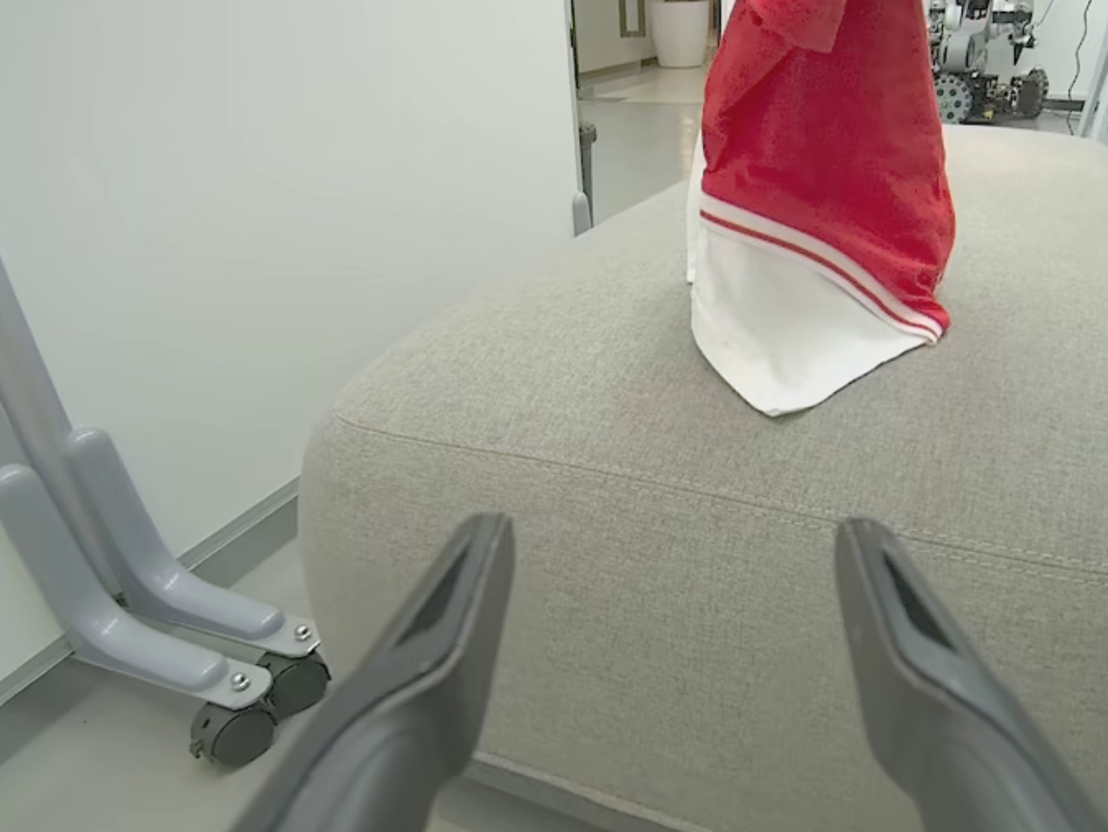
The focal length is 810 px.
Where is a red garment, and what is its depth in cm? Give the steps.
Location: (820, 124)
Opposite edges: (703, 133), (940, 133)
Size in the image = 940 - 703 = 237 px
Actual size ~ 12.4 cm
Depth = focal length * actual size / size in the image = 810 * 12.4 / 237 = 42.4 cm
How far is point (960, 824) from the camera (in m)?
0.073
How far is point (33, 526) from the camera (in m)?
0.638
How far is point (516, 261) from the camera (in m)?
1.266
